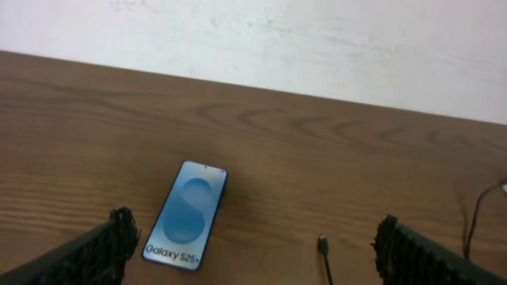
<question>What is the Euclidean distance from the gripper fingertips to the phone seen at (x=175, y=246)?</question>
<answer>about 27 cm</answer>
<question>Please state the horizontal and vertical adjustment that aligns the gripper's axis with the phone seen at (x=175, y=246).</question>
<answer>10 cm to the left; 19 cm down</answer>
